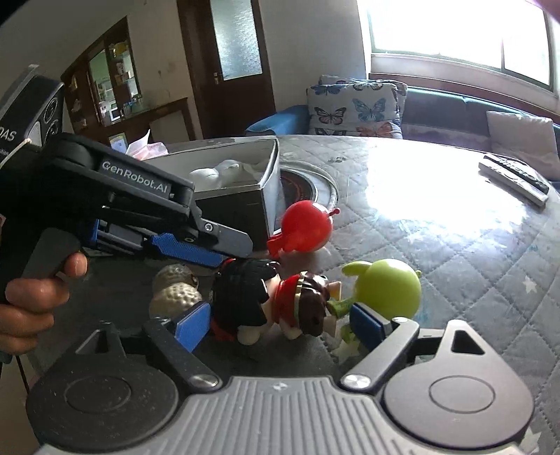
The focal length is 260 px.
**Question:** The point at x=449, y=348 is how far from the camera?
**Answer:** around 6.2 cm

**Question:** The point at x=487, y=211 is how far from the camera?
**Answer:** around 27.0 cm

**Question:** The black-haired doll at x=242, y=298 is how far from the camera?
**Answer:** around 14.3 cm

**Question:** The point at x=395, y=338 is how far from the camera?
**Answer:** around 7.9 cm

